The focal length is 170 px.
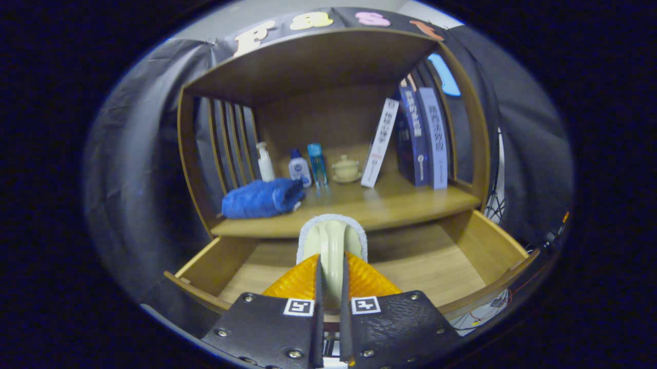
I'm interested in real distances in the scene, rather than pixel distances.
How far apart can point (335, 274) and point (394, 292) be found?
2.14 inches

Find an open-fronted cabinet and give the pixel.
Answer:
(319, 61)

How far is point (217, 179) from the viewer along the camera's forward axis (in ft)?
1.997

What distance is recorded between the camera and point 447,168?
0.313 m

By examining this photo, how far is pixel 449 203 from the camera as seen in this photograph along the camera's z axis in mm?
244

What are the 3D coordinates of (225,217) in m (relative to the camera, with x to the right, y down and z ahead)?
(-0.251, 0.069, 0.334)

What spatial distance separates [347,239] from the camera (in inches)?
6.18

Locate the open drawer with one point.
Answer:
(436, 266)

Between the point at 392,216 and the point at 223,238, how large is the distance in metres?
0.337

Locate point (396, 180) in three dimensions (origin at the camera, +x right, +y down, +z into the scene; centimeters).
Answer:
(17.5, -3.4, 43.6)

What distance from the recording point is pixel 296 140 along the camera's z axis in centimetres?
55.3

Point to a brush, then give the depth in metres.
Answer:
(332, 246), 0.138 metres

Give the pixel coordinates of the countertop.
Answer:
(400, 208)

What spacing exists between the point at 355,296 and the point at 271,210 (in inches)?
10.74

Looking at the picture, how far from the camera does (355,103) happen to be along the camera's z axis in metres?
0.497

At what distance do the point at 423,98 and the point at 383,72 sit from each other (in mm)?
219

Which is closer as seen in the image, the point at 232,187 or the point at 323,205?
the point at 323,205

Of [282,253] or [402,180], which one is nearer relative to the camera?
[282,253]

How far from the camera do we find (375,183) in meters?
0.439

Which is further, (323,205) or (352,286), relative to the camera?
(323,205)

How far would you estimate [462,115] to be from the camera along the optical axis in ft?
1.689
